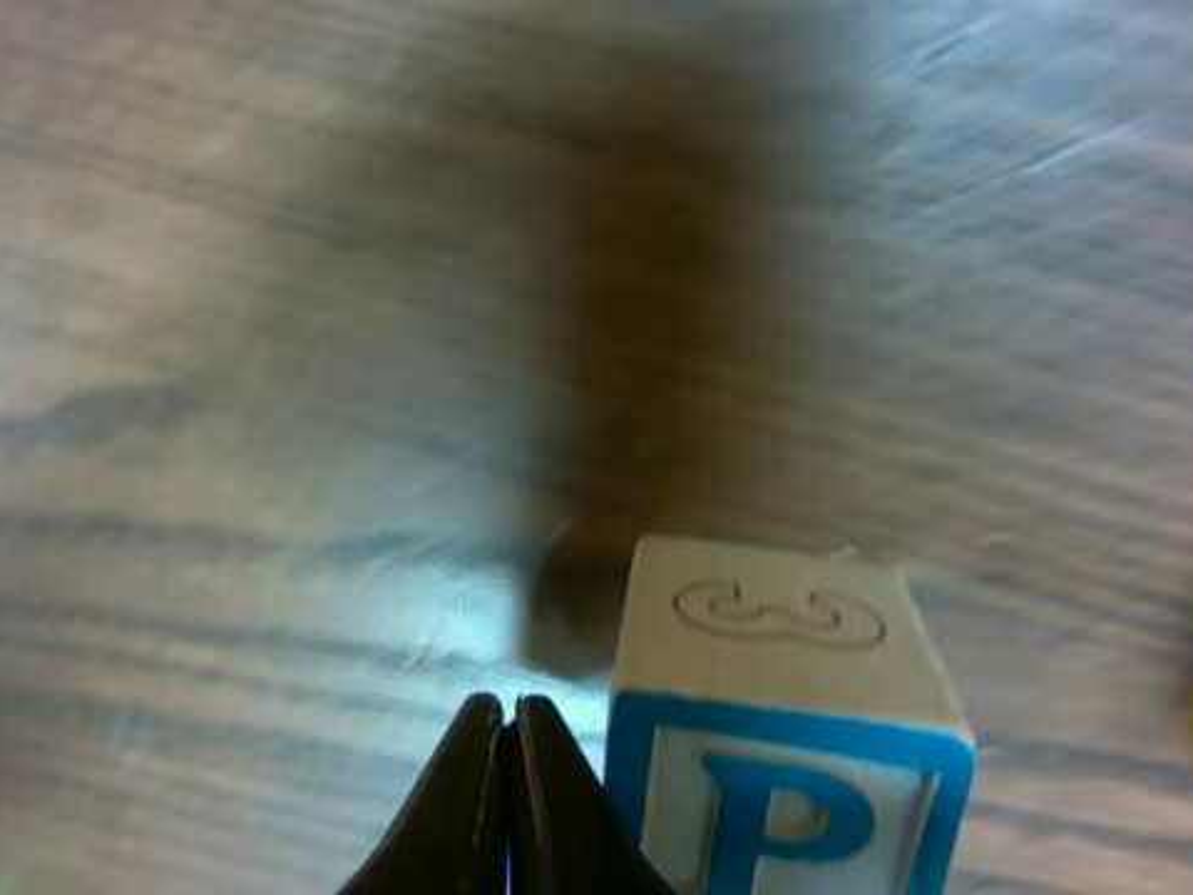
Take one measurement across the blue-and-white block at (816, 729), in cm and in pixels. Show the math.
Real size ≈ 3.2 cm
Opposite edges: (613, 708), (971, 746)
Size in the image = √((971 - 613)² + (746 - 708)²) = 360 px
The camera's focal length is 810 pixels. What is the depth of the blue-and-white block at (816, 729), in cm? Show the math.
Depth = focal length × real size / size in the image = 810 × 3.2 / 360 = 7.2 cm
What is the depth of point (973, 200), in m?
0.078
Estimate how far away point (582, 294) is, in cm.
9.0
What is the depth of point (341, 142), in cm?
9.0
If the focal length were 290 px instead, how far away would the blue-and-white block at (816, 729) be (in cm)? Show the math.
Depth = focal length × real size / size in the image = 290 × 3.2 / 360 = 2.6 cm
